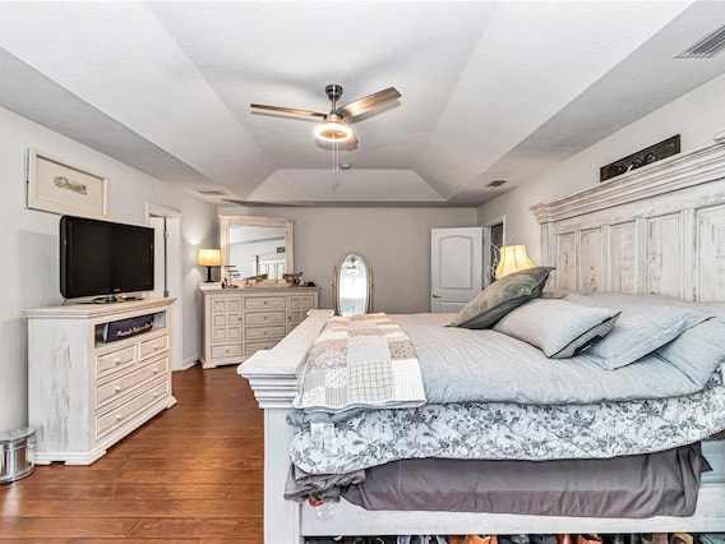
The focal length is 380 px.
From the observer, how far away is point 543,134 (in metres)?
2.69

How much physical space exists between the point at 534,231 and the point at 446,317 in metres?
1.62

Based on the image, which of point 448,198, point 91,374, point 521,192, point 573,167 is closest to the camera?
point 91,374

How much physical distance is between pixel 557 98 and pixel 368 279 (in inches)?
159

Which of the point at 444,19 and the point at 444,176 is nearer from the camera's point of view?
the point at 444,19

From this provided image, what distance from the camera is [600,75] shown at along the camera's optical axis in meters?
1.90

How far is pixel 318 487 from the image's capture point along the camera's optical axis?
4.35 ft

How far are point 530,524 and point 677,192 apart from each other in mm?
1693

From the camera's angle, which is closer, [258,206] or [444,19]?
[444,19]

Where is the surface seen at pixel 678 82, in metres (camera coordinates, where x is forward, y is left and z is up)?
(1.91, -1.58, 0.95)

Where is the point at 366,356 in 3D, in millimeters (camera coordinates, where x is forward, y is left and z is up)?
(1487, -19, -329)

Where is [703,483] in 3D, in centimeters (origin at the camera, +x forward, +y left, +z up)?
(145, -131, -81)

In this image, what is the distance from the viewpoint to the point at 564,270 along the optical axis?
2971 millimetres

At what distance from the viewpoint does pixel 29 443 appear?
2313 millimetres

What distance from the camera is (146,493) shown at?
6.77 ft

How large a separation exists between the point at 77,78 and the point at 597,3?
259 centimetres

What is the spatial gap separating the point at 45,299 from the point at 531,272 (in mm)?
3209

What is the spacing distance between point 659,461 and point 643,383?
317 millimetres

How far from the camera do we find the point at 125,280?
318 centimetres

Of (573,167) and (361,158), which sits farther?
(361,158)

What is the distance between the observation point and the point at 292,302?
210 inches

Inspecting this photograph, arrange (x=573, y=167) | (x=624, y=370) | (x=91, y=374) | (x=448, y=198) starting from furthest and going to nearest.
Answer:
1. (x=448, y=198)
2. (x=573, y=167)
3. (x=91, y=374)
4. (x=624, y=370)

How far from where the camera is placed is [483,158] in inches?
137
